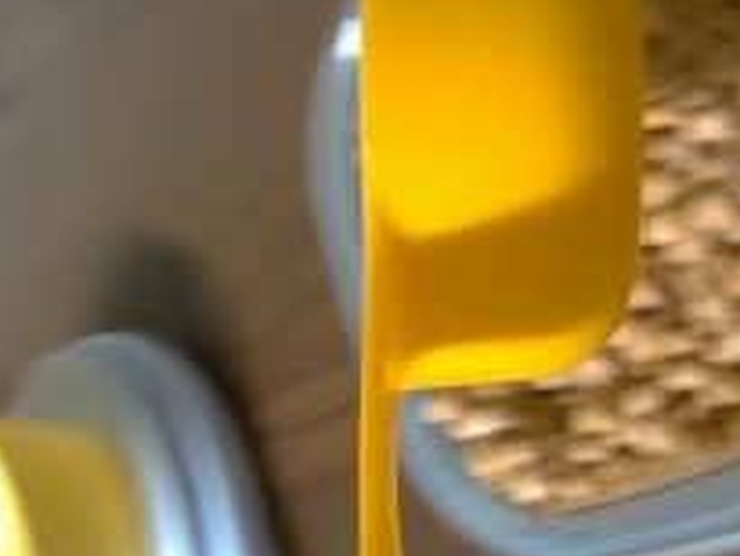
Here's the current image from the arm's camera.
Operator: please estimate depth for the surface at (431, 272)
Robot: The distance between the lens and the surface at (431, 272) is 0.116 meters.
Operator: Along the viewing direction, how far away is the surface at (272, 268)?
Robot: The camera's distance to the surface at (272, 268) comes out to 0.380 meters.
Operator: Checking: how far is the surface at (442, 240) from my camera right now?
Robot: The surface at (442, 240) lies at roughly 0.116 meters from the camera.
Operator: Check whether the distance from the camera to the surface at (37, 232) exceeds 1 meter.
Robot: no
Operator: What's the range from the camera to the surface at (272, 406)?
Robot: The distance between the lens and the surface at (272, 406) is 0.383 meters.
